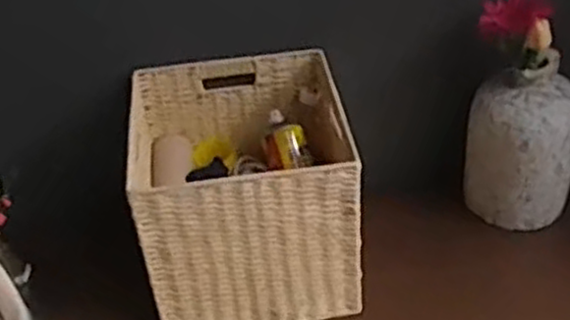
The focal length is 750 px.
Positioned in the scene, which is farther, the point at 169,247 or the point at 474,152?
the point at 474,152

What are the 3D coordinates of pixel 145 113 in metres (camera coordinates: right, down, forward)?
(-0.217, -0.073, 1.173)

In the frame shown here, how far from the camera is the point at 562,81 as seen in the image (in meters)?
1.140

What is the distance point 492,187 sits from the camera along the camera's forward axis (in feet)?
3.937

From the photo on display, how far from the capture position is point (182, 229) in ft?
3.168

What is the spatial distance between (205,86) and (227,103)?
43mm

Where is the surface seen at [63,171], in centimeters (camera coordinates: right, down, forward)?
(-32.2, 1.6, 109.1)

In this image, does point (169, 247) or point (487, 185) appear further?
point (487, 185)

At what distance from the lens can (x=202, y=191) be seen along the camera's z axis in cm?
92.5

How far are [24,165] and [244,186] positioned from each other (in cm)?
33.5

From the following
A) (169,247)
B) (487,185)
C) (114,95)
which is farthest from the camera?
(487,185)

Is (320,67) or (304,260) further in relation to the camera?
(320,67)

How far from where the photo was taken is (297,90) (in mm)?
1182

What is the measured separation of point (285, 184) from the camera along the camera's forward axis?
938mm

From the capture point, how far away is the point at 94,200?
3.762 ft

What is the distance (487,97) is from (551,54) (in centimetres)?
11.0

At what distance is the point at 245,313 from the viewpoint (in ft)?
3.537

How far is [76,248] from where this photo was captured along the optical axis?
1157 millimetres

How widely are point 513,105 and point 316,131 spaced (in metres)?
0.308

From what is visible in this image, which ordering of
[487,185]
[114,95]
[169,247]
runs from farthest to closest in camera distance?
[487,185] → [114,95] → [169,247]

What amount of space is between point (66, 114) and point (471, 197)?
2.180 ft

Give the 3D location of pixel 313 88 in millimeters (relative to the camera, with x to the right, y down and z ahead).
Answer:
(45, -112, 1181)

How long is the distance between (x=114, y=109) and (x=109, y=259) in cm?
25.4
